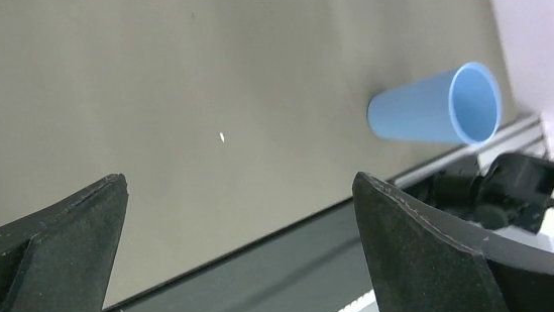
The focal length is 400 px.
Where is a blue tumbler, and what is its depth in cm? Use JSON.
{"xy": [423, 115], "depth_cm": 43.6}
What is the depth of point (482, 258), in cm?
7.1
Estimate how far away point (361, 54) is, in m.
0.522
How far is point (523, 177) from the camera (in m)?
0.441
